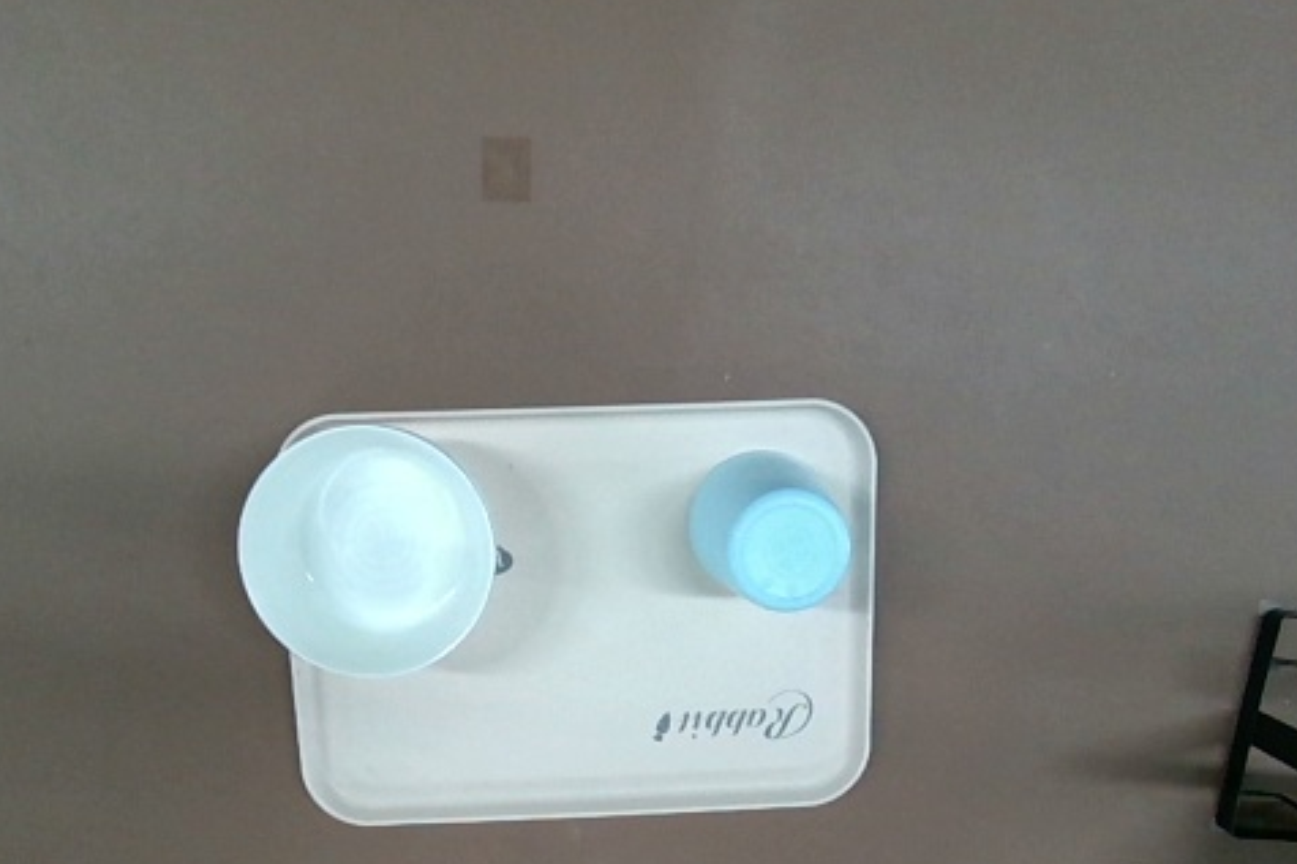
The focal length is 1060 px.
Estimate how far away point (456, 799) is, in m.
0.574
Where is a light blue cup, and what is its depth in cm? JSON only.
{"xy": [769, 532], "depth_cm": 45.2}
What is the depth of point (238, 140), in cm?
50.4
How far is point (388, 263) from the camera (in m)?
0.518
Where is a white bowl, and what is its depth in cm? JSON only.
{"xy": [363, 524], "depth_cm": 52.4}
